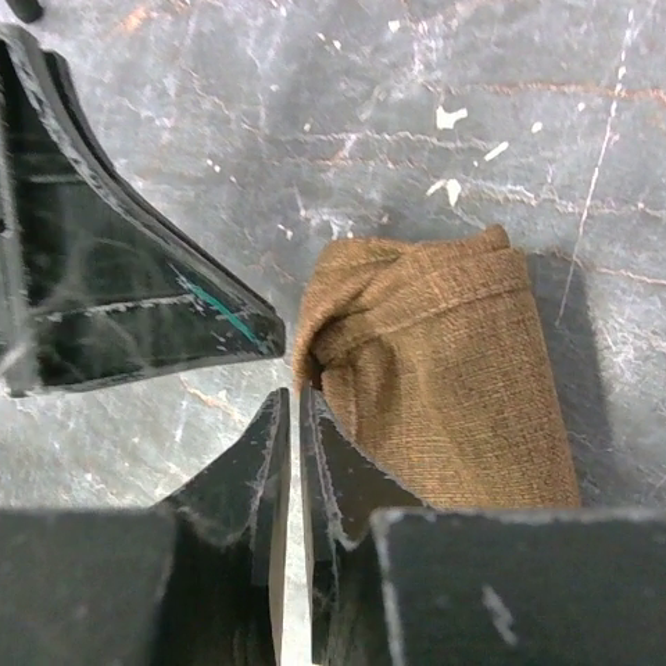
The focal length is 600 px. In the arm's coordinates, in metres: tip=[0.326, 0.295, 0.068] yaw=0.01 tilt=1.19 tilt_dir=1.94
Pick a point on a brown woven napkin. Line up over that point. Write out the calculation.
Brown woven napkin: pixel (419, 343)
Going straight down, the gripper lands at: (391, 407)
Offset right in the image ≈ 0.013 m
Offset up in the image ≈ 0.018 m
Image right, in the arm's axes = (cos(yaw), sin(yaw)) = (cos(0.01), sin(0.01)) = (1.000, 0.010)
Image up, in the arm's axes = (-sin(yaw), cos(yaw)) = (-0.010, 1.000)
Move = offset right * image right + offset up * image up = 0.013 * (1.000, 0.010) + 0.018 * (-0.010, 1.000) = (0.013, 0.018) m
Goal = tip + move = (0.326, 0.295) + (0.013, 0.018) = (0.339, 0.313) m
Distance to move = sqrt(0.013^2 + 0.018^2) = 0.022 m
Lined up before the move (within 0.02 m)? 0.022 >= 0.02, so no
